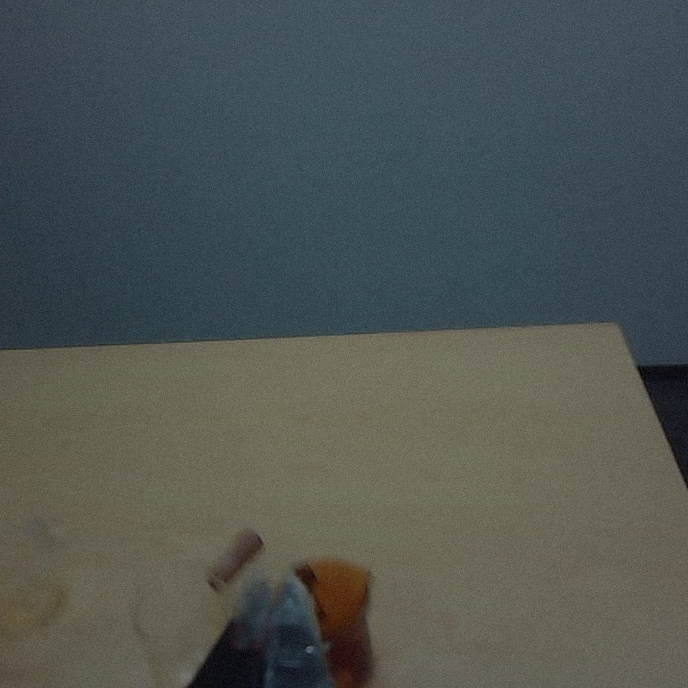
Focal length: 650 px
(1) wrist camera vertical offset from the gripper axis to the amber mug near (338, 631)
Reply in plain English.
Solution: In the gripper frame, the amber mug near (338, 631)'s up/down displacement from the approach line is 25.2 cm down.
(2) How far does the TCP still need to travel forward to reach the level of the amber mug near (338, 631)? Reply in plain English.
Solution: The axial distance from the jaws to the amber mug near (338, 631) is 16.8 cm.
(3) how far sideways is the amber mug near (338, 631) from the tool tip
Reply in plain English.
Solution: With respect to the gripper tips, the lateral displacement of the amber mug near (338, 631) is 0.8 cm to the right.
